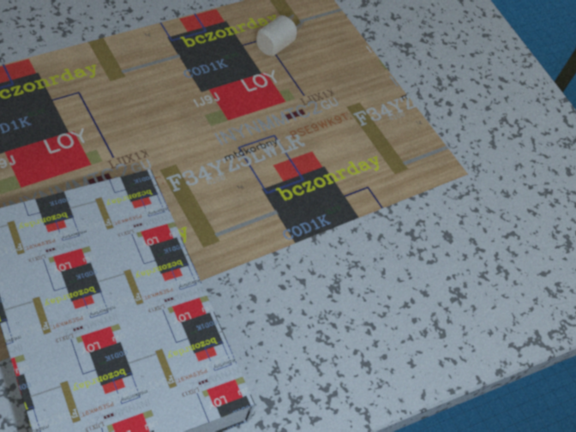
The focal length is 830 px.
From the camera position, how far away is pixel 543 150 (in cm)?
79.6

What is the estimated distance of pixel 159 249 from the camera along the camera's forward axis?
0.623m

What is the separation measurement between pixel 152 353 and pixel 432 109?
0.381m

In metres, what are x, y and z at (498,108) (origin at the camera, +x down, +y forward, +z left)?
(-0.105, 0.817, -0.206)

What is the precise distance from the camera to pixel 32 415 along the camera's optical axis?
0.538 meters

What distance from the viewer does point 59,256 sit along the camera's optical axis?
605 mm

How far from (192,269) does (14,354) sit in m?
0.141

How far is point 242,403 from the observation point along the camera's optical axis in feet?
1.865

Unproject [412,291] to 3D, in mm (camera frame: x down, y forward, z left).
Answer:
(62, 685, -103)

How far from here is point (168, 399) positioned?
0.561m

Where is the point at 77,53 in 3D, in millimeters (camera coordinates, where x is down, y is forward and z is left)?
(-151, 762, 196)

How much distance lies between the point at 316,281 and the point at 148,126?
0.676 feet

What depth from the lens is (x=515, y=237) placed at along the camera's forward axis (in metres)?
0.733

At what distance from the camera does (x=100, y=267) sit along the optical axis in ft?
1.988

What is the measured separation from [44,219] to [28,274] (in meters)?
0.048

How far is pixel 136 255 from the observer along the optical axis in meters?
0.617
